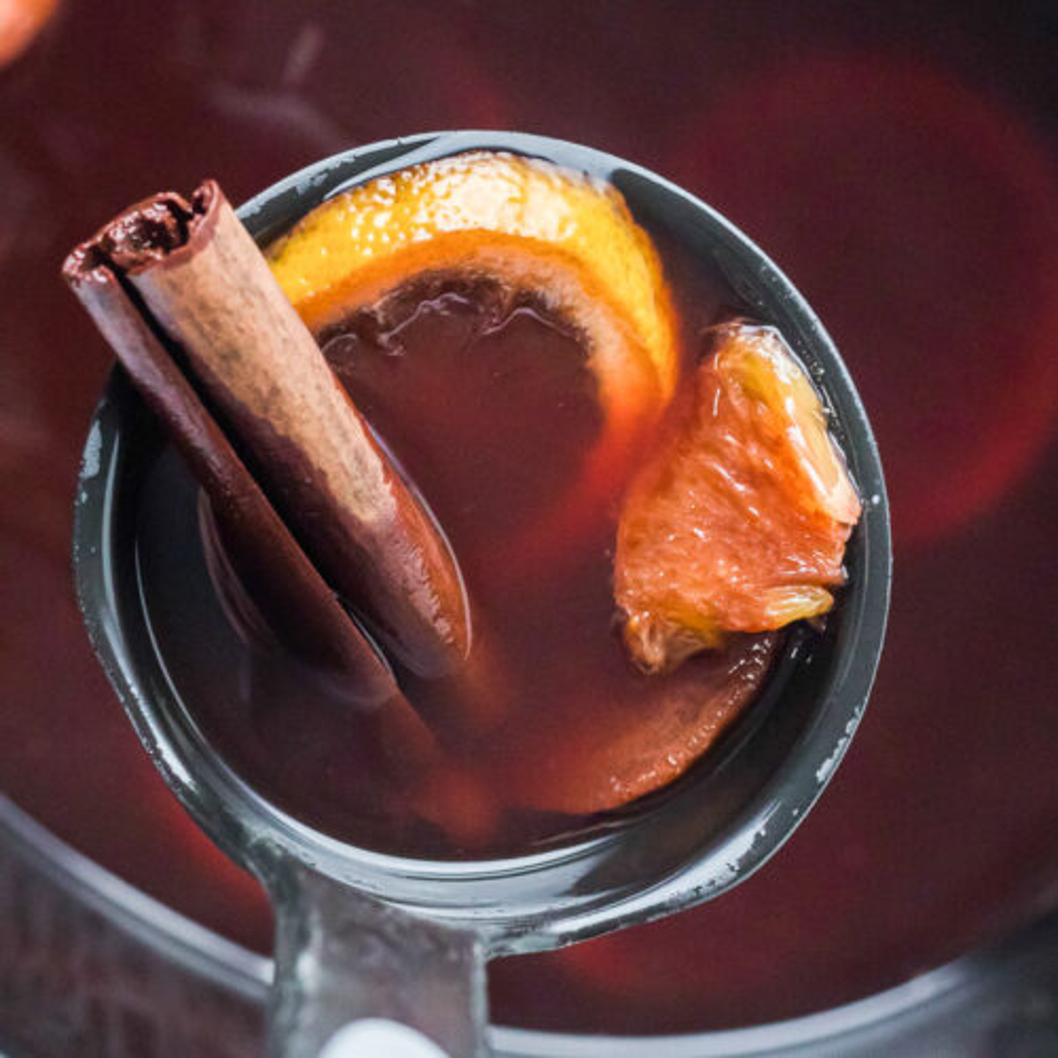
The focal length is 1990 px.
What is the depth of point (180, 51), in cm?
29.6
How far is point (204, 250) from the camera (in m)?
0.19
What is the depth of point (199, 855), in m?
0.30
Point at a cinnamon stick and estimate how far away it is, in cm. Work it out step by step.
Location: (280, 415)
Endpoints: (132, 208), (458, 661)
Size in the image = √((458 - 132)² + (661 - 208)²) = 558 px
True size ≈ 5.8 cm
Distance = focal length × true size / size in the image = 1990 × 5.8 / 558 = 20.7 cm
